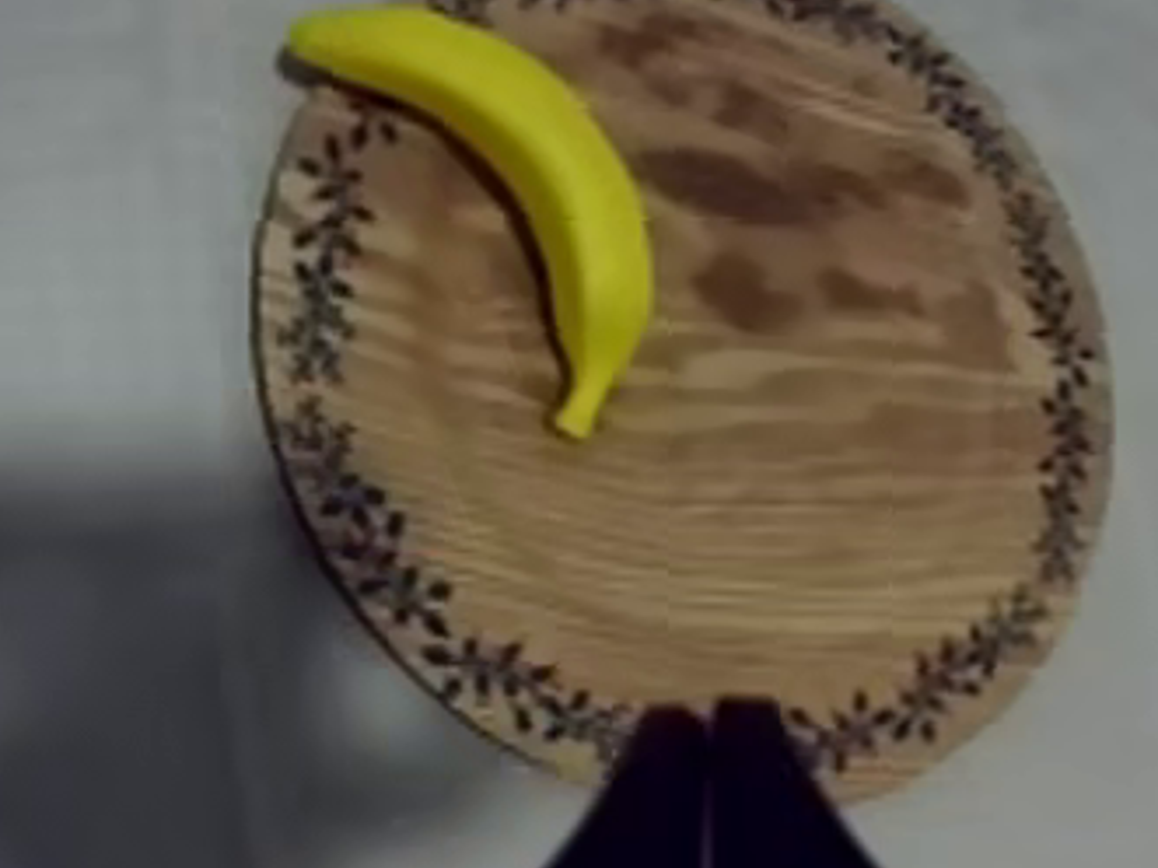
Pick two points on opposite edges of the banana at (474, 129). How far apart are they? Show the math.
True size ≈ 12.4 cm
Endpoints: (388, 8), (633, 354)
Size in the image = sqrt((633 - 388)^2 + (354 - 8)^2) = 424 px
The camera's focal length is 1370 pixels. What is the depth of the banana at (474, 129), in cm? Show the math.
Distance from the camera = focal length * true size / size in the image = 1370 * 12.4 / 424 = 40.1 cm
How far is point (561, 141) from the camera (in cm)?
38.0
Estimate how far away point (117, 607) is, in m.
0.331
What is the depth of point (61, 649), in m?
0.322
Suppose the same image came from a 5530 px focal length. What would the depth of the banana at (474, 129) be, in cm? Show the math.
Distance from the camera = focal length * true size / size in the image = 5530 * 12.4 / 424 = 161.7 cm
